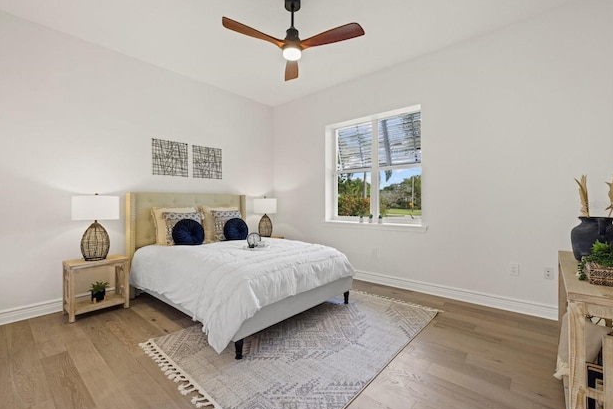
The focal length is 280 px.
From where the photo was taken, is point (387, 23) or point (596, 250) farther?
point (387, 23)

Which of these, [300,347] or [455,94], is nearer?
[300,347]

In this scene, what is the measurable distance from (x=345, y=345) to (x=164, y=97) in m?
3.62

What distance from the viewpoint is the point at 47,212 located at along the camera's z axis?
9.15 feet

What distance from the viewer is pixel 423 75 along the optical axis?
135 inches

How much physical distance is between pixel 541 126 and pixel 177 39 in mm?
3751

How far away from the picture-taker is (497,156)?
2951 millimetres

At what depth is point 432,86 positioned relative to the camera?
3361mm

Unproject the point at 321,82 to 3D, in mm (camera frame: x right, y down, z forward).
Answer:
(213, -1762, 4117)

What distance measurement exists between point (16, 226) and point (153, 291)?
1.38 metres

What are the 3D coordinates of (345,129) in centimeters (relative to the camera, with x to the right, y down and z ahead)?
(60, -116, 442)

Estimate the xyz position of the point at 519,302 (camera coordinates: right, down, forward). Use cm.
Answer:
(209, 96, 284)

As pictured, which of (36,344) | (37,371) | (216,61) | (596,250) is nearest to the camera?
(596,250)

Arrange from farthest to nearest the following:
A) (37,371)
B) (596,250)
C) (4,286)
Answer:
(4,286), (37,371), (596,250)

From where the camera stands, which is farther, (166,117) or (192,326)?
(166,117)

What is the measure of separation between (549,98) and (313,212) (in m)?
3.06

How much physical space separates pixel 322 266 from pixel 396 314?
88cm

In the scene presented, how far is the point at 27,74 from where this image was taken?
8.83 feet

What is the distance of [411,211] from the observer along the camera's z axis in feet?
12.2

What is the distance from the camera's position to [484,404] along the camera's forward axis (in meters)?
1.57

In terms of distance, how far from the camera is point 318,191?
451 cm

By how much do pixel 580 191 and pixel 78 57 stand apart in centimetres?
449

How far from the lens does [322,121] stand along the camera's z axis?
4.43 metres
